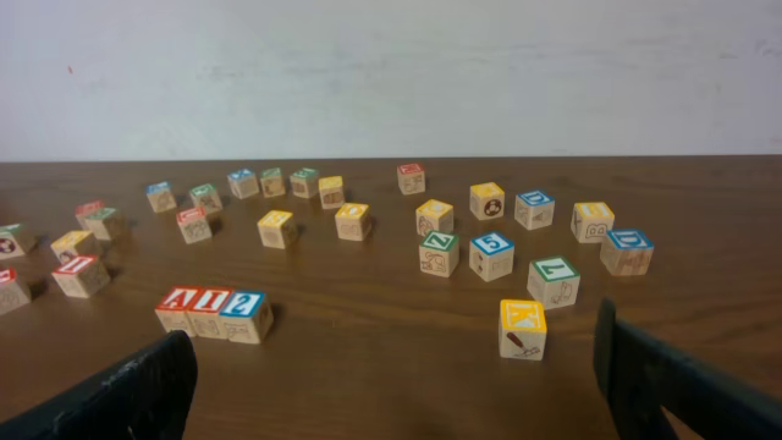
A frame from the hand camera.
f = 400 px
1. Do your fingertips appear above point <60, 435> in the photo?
Yes.
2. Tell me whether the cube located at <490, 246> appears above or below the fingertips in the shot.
In the shot, the cube located at <490, 246> is above the fingertips.
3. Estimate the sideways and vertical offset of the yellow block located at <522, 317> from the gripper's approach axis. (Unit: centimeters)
The gripper should go 9.7cm right and 11.3cm down.
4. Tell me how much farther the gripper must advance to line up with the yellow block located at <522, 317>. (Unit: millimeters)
Close to 159mm.
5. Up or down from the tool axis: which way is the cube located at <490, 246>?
The gripper should go down.
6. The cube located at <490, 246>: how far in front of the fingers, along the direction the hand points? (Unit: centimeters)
Around 24.8cm forward.
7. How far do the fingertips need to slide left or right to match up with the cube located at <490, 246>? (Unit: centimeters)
9.3cm right.
